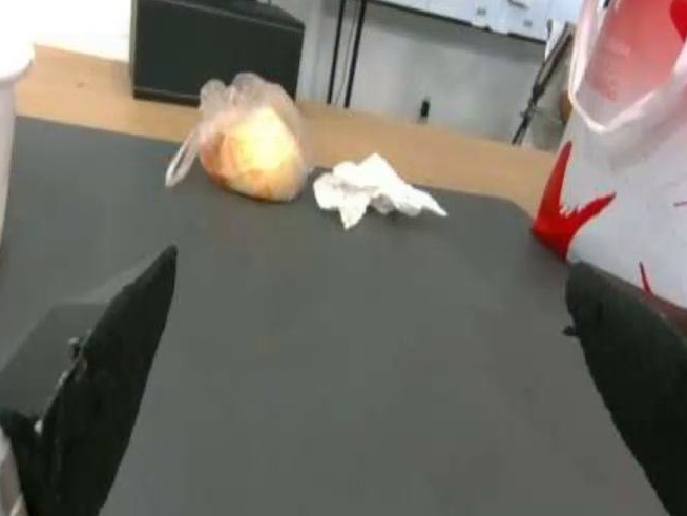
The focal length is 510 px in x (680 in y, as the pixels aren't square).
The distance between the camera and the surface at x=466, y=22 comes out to 3031 mm.
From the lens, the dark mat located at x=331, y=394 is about 277 mm away.
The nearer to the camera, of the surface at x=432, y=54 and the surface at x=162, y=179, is the surface at x=162, y=179.
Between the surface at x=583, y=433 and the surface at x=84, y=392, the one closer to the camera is the surface at x=84, y=392.
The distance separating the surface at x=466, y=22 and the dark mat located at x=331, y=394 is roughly 3050 mm.
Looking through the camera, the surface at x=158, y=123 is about 554 mm away.
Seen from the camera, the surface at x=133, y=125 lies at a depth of 530 mm.
